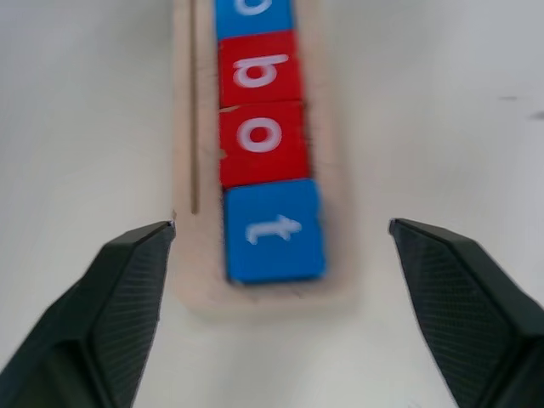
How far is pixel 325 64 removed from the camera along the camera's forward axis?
0.444ft

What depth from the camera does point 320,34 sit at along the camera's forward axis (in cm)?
13.6

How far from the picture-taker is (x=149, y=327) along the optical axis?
0.078m

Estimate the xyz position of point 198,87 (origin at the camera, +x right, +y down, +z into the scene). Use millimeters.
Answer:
(-28, -47, 135)

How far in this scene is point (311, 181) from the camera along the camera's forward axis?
115 millimetres

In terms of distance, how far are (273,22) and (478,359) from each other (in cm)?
13.0

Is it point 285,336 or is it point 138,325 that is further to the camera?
point 285,336

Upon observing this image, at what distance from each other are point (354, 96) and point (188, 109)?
7.1 centimetres

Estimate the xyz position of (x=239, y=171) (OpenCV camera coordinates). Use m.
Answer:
(-0.010, -0.012, 0.119)

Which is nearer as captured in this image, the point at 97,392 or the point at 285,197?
the point at 97,392

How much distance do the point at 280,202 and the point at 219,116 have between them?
4.2cm

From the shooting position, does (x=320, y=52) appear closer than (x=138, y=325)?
No

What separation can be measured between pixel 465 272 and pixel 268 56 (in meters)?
0.104

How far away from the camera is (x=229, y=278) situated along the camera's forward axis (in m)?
0.112

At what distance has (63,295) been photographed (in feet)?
0.211

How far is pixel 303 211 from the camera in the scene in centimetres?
11.2

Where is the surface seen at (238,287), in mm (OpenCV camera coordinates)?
(-10, 28, 112)

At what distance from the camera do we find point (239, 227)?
0.373 feet

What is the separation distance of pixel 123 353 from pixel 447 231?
0.253 feet

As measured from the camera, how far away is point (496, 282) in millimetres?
62
